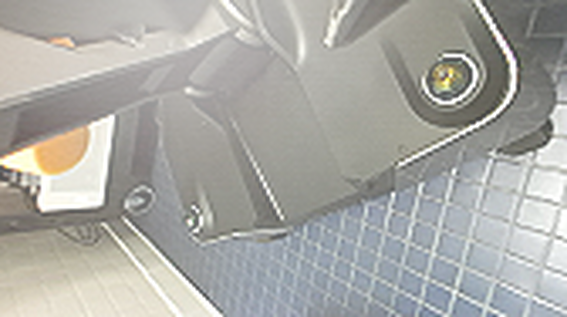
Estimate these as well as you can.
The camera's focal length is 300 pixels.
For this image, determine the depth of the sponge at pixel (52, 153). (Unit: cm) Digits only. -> 45.8
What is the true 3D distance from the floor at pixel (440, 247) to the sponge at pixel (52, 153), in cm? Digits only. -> 70.0
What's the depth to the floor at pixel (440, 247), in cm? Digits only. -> 59.5
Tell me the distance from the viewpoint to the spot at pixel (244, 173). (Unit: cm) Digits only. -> 57.2
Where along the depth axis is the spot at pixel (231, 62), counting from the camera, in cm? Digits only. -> 50.4
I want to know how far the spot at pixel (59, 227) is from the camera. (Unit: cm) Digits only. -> 132.1
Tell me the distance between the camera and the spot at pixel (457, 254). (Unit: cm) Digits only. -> 57.8
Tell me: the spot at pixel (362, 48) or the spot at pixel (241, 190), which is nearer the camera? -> spot at pixel (362, 48)
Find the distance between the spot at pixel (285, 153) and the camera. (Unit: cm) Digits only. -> 53.9
